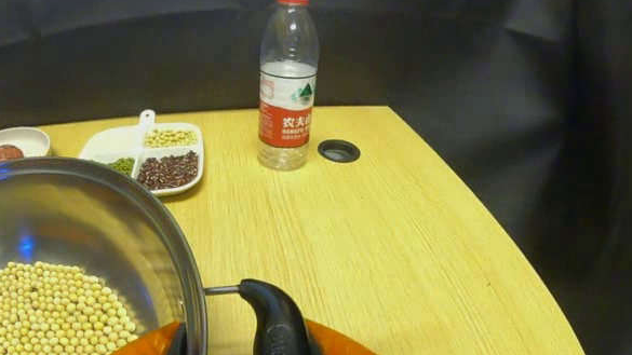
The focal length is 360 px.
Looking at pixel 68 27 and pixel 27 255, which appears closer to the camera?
pixel 27 255

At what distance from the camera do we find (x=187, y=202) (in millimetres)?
331

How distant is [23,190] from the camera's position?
0.568ft

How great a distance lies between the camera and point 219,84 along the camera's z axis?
48.0cm

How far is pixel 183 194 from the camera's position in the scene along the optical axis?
13.42 inches

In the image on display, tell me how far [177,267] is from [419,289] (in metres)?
0.208

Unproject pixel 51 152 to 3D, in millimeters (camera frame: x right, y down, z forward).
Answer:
(-337, -39, 352)

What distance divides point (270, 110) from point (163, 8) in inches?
9.42

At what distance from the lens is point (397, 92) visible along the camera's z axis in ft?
1.832

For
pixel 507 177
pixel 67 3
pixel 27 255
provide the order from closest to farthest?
pixel 27 255 → pixel 67 3 → pixel 507 177

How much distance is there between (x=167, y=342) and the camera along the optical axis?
0.343ft

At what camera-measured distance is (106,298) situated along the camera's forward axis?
0.567 feet

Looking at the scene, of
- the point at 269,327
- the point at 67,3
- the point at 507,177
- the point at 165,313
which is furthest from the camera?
the point at 507,177

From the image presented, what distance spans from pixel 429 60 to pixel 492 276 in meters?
0.402

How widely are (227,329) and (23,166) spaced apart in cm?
19.5

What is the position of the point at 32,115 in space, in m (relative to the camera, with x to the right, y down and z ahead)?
(-0.444, -0.119, 0.412)

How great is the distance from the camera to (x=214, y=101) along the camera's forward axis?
1.627 ft

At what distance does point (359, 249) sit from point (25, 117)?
0.544 metres

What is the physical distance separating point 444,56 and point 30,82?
66.9cm

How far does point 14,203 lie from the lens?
17.3 centimetres

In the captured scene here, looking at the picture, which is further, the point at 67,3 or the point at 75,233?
the point at 67,3

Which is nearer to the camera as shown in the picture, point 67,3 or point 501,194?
point 67,3

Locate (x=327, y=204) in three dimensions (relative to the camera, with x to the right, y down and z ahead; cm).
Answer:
(1.3, 3.1, 35.0)
